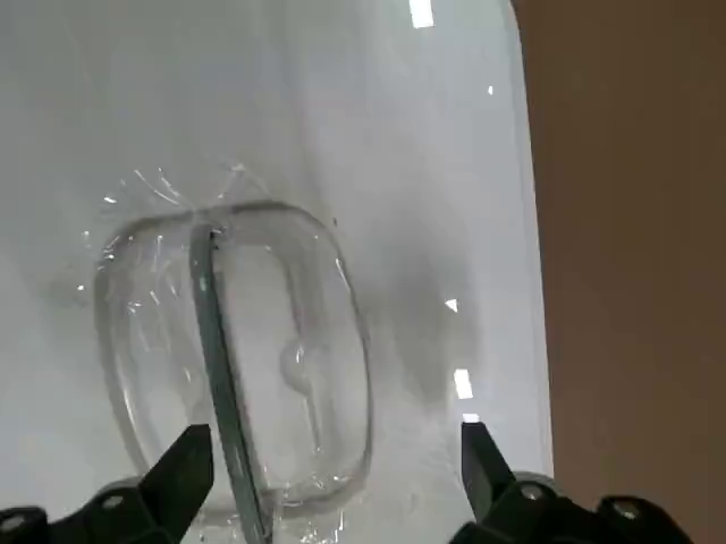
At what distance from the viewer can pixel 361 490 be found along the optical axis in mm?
177

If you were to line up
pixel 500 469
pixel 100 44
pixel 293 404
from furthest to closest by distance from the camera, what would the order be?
pixel 293 404, pixel 100 44, pixel 500 469

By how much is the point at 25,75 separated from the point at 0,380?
0.111 metres

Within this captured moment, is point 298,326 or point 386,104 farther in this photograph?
point 298,326

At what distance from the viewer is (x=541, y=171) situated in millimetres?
147

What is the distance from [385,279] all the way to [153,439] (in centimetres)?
11.3

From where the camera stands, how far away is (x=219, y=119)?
5.74 inches

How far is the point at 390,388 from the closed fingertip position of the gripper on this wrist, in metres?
0.025

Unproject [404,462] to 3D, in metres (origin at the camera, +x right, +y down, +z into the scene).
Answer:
(0.016, 0.075, 0.173)

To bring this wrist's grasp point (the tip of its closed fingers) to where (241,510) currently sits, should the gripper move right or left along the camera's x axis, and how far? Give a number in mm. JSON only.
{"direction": "left", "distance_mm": 41}

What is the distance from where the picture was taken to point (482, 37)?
0.140 m

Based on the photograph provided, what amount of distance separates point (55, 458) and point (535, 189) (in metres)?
0.209

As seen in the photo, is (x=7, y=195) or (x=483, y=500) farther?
(x=7, y=195)

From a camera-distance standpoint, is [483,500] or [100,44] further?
[100,44]

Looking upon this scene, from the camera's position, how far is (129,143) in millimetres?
150

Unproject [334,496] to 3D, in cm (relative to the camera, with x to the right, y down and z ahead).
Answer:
(-1.2, 9.1, 17.8)

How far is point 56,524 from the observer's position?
0.324ft

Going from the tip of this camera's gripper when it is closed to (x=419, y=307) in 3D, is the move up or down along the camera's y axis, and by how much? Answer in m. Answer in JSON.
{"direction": "up", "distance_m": 0.042}

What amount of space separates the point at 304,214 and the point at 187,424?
0.097m

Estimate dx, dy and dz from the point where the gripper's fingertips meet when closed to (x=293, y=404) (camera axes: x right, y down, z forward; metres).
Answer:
(-0.019, -0.004, 0.015)

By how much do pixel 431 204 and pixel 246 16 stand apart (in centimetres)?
8.4

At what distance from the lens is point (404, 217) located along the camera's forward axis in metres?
0.152

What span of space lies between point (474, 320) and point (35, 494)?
187mm

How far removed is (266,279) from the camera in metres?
0.161

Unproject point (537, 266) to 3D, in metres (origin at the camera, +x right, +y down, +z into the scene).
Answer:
(0.061, -0.002, 0.154)

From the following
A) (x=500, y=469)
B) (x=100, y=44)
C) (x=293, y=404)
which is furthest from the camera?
(x=293, y=404)

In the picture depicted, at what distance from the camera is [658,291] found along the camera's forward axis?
15.5 centimetres
